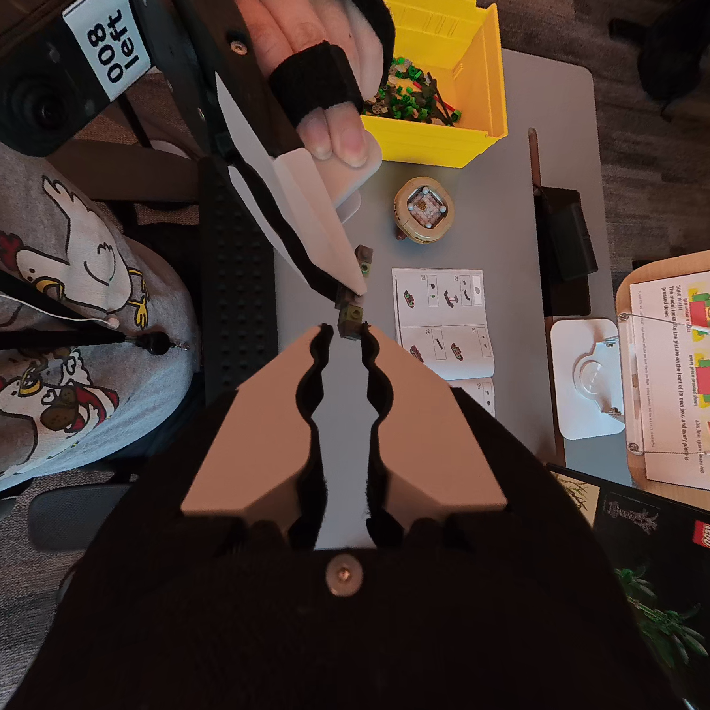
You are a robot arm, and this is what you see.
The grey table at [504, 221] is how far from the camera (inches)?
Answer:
23.6 in
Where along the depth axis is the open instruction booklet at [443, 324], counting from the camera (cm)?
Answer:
55.2 cm
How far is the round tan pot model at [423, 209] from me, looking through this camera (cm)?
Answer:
50.4 cm
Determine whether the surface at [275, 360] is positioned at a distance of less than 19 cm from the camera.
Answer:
yep
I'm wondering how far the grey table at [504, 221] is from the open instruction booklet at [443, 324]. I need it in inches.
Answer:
9.4 in
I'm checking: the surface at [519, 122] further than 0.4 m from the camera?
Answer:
yep
